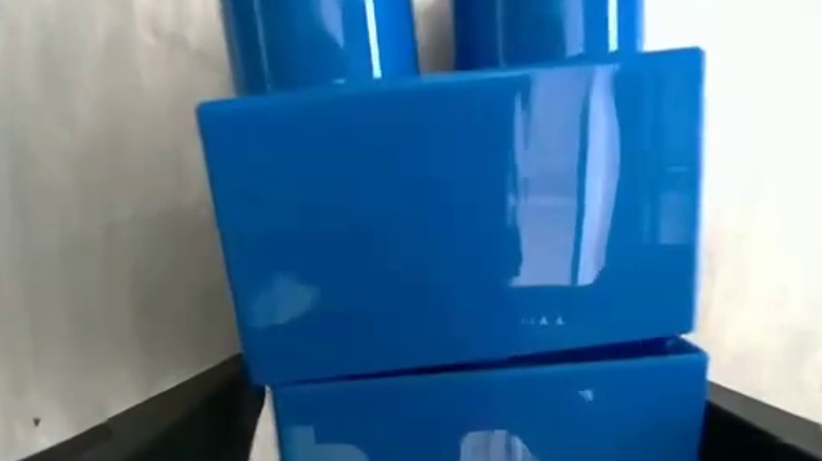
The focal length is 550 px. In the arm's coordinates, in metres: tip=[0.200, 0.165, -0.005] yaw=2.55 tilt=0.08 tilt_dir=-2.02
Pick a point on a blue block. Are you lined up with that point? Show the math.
Blue block: at (453, 308)
Spot straight below the gripper: (450, 385)
Error right in the picture: about -0.003 m
Error up in the picture: about 0.024 m
Picture right, in the arm's axes = (cos(yaw), sin(yaw)) = (cos(2.55), sin(2.55)) = (-0.830, 0.558)
Picture up, in the arm's axes = (-sin(yaw), cos(yaw)) = (-0.558, -0.830)
Move = error right * picture right + error up * picture up = -0.003 * (-0.830, 0.558) + 0.024 * (-0.558, -0.830) = (-0.011, -0.022) m
Target = tip + move = (0.200, 0.165) + (-0.011, -0.022) = (0.189, 0.143) m
Distance to move = sqrt((-0.011)^2 + (-0.022)^2) = 0.025 m
Lined up (within 0.02 m)? 0.025 >= 0.02, so no
